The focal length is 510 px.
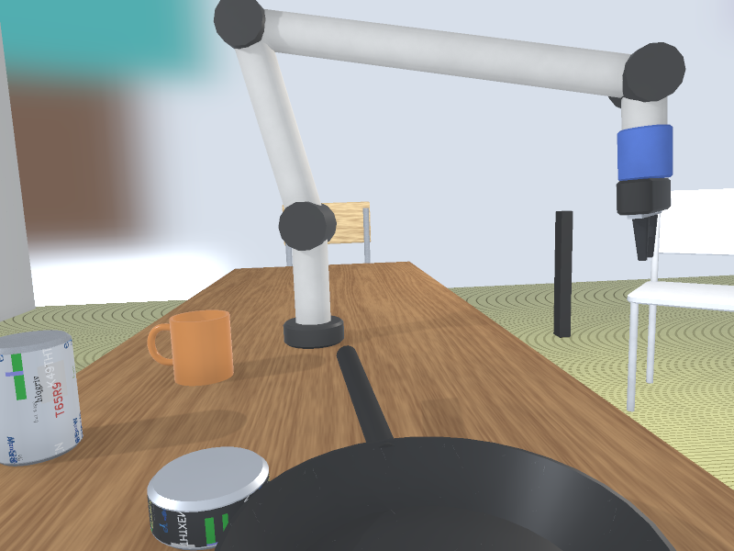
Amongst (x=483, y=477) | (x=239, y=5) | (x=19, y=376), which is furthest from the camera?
(x=239, y=5)

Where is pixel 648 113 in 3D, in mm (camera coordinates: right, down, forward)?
(394, -227, 720)

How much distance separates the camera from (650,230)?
781 millimetres

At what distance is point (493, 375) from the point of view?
26.19 inches

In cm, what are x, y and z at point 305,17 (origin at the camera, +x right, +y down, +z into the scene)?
(-9.3, -38.6, 77.0)

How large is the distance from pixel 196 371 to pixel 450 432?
13.41 inches

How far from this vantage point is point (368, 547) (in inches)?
13.11

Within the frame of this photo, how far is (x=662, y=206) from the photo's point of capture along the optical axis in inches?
29.55

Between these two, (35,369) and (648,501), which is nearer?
(648,501)

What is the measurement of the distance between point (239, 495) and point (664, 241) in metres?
2.326

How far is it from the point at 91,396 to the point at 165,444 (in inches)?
7.93

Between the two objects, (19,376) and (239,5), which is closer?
(19,376)

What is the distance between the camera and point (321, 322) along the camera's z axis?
833mm

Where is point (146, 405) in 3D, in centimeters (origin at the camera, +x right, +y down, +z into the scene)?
(-25.8, 15.2, 60.1)

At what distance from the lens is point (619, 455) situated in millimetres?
448

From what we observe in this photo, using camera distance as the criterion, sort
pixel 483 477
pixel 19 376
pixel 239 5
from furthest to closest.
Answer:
pixel 239 5 → pixel 19 376 → pixel 483 477

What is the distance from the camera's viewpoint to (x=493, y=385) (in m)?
0.629

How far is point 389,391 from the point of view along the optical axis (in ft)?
2.032

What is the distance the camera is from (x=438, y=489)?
1.247 feet

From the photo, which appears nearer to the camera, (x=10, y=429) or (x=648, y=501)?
(x=648, y=501)

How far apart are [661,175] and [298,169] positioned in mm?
527

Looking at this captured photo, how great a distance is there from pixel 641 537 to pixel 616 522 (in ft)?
0.067

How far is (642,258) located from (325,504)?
2.016 ft
